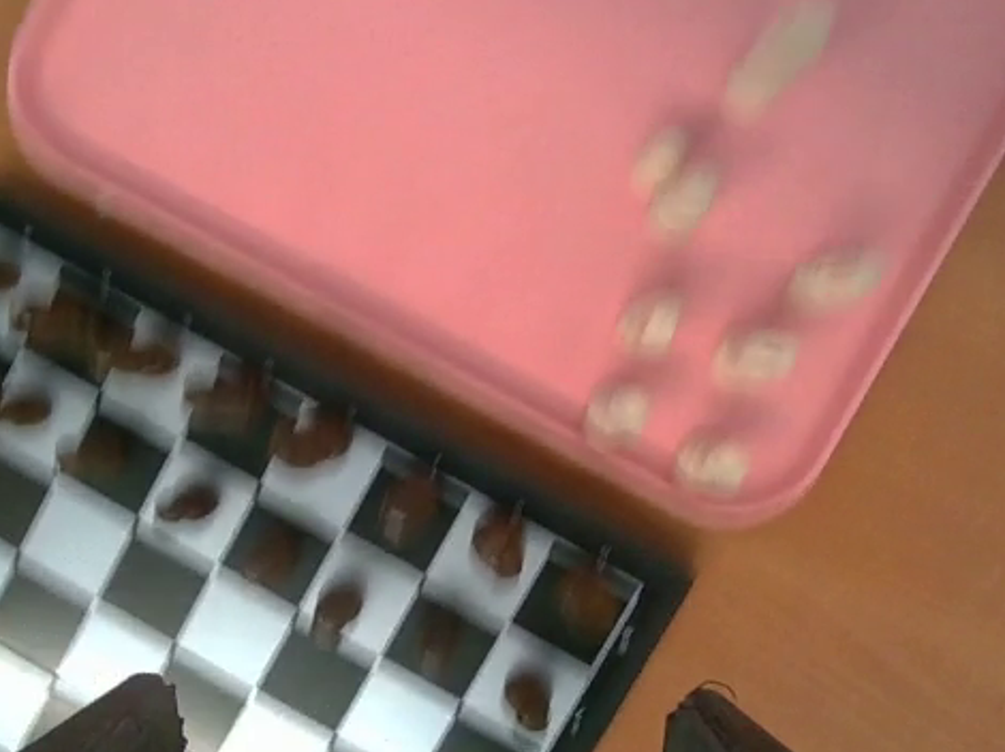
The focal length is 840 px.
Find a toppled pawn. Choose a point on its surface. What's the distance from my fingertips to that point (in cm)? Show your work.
Where the fingertips would meet: at (429, 729), depth: about 9.5 cm
Toppled pawn: at (527, 688), depth: about 27.8 cm
Forward = object depth - fingertip depth = 27.8 - 9.5 = 18.3 cm
Right of the fingertips: about 3.4 cm
Down from the fingertips: about 5.1 cm
Distance = sqrt(forward^2 + right^2 + down^2) = sqrt(18.3^2 + 3.4^2 + 5.1^2) = 19.3 cm
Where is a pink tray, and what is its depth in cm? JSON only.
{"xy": [388, 118], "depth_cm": 28.7}
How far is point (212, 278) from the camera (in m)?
0.293
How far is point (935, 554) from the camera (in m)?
0.283
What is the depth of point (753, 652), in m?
0.289
